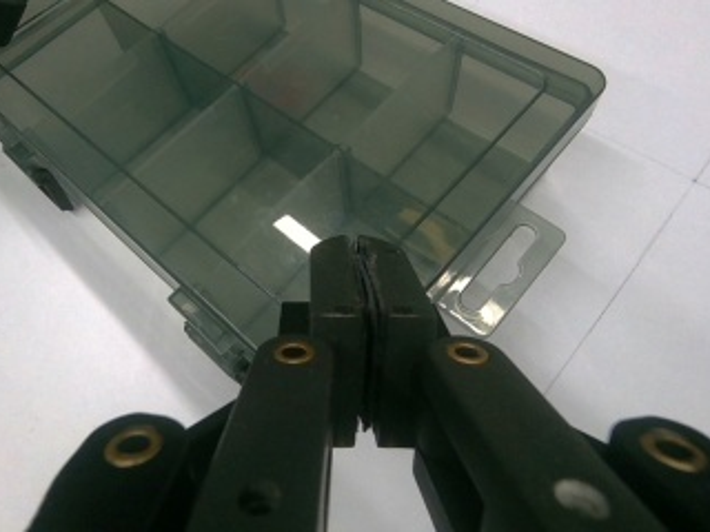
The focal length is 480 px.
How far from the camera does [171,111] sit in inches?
8.14

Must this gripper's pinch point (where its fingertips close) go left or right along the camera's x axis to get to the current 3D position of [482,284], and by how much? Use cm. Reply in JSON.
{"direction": "right", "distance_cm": 3.7}

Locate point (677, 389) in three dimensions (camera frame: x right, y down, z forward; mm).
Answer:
(100, 38, 159)

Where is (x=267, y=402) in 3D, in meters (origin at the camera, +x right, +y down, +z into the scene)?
(-0.012, 0.018, 0.062)

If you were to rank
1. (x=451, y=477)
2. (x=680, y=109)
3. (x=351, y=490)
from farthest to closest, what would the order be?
(x=680, y=109) → (x=351, y=490) → (x=451, y=477)

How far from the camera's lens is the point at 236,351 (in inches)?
4.93

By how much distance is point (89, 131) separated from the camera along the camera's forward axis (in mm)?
181

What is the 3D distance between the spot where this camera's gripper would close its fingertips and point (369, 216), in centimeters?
6.6

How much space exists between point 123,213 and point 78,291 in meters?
0.057

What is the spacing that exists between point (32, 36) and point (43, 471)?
172mm

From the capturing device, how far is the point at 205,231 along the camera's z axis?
0.188m

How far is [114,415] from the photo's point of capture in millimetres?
160

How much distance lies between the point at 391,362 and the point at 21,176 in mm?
210

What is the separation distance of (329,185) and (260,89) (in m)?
0.051

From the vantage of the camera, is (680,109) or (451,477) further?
(680,109)

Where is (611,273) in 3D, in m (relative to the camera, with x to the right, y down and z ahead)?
(0.089, 0.003, 0.175)

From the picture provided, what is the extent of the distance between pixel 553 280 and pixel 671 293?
38 millimetres

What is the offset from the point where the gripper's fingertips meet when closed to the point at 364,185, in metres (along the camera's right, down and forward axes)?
(0.004, -0.033, 0.044)

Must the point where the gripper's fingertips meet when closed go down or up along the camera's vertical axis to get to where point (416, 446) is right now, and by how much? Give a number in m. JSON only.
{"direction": "down", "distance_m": 0.023}

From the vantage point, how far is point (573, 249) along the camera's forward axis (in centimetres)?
18.0

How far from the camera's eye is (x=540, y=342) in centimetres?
16.6

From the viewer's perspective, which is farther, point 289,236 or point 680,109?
point 680,109

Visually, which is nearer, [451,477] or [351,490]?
[451,477]

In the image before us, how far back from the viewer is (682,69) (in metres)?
0.212

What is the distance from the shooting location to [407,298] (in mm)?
85

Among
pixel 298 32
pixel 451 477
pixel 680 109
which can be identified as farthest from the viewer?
pixel 680 109

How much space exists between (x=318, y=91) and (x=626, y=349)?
0.500 ft
